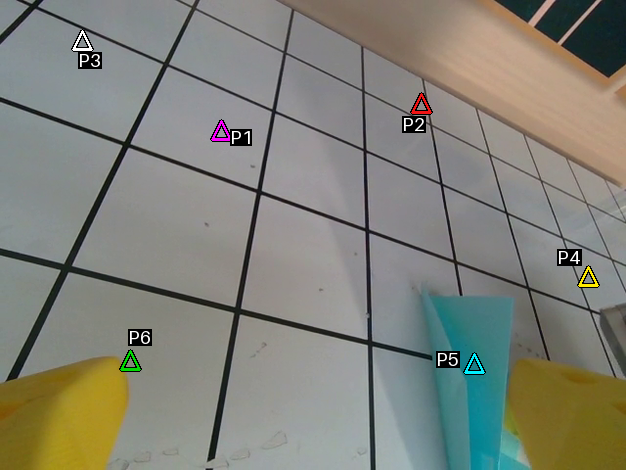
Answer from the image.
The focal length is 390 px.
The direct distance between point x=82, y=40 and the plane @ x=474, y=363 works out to 377 millimetres.
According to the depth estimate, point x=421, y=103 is 499 millimetres from the camera.
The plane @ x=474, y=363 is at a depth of 261 millimetres.
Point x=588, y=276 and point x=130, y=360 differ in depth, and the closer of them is point x=130, y=360.
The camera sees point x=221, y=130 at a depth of 316 millimetres.
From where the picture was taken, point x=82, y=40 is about 299 millimetres away.
